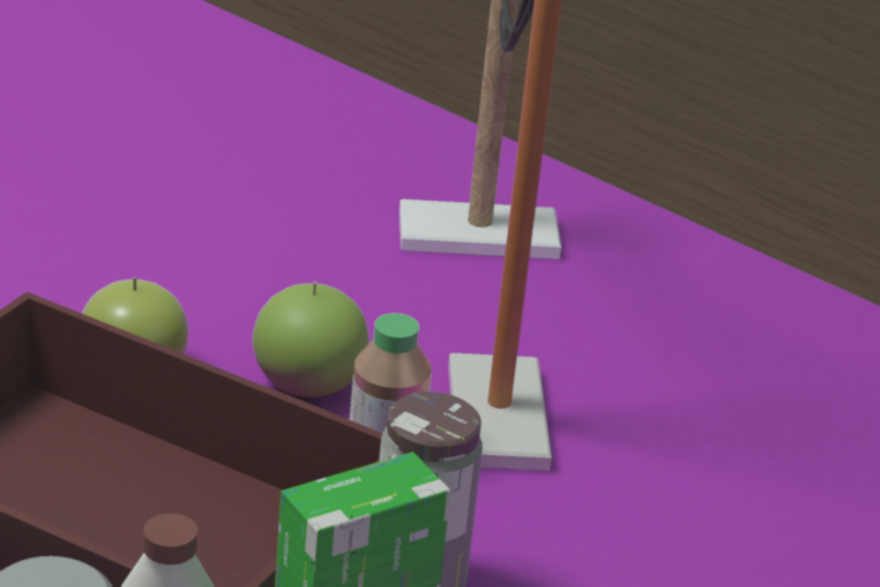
Between the surface at (x=513, y=137) and the surface at (x=302, y=318), the one that lies farther from the camera is the surface at (x=513, y=137).
The front-to-back separation from the surface at (x=317, y=525) back to the surface at (x=855, y=175) is 8.7 feet.
The z-distance from the camera to the surface at (x=285, y=27) is 13.8 feet.
The camera sees the surface at (x=130, y=320) at a depth of 5.4 feet.
The surface at (x=831, y=537) has a depth from the camera of 5.3 feet.
